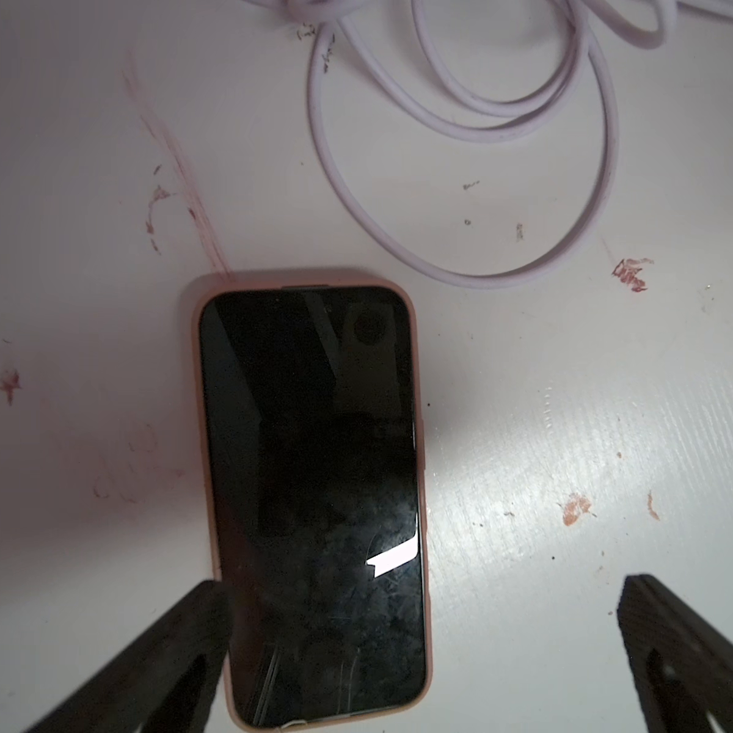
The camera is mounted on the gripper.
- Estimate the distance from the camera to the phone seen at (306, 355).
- Depth: 143 millimetres.
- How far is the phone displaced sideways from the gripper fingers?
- About 42 millimetres left, I think.
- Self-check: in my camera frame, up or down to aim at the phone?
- Move the hand up.
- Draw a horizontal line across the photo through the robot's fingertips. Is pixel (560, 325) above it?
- Yes.
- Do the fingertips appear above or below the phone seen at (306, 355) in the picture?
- The fingertips appear below the phone seen at (306, 355) in the picture.
